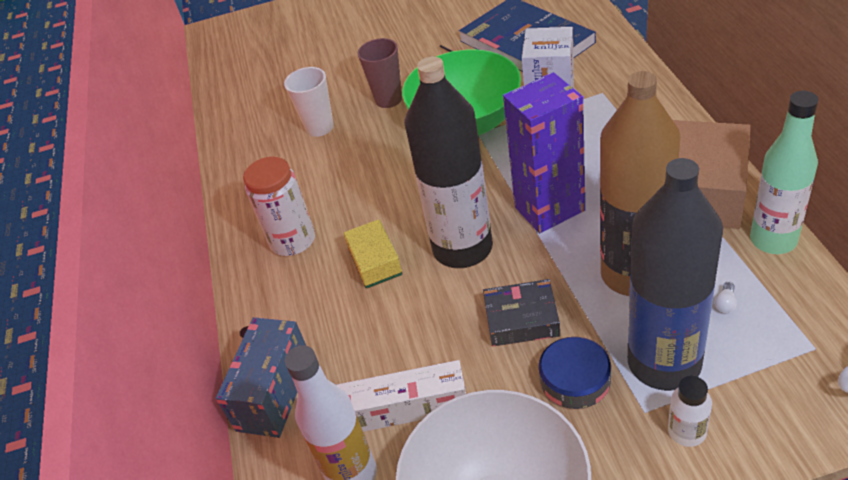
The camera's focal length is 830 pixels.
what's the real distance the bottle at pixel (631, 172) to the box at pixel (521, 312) approximately 23.5 cm
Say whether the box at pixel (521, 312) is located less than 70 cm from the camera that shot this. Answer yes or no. no
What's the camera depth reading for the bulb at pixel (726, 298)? approximately 101.8 cm
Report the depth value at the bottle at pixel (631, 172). approximately 92.1 cm
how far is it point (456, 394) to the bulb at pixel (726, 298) approximately 35.5 cm
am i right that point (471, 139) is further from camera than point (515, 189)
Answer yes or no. no
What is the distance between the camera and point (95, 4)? approximately 101.1 cm
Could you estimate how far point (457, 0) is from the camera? approximately 164.2 cm
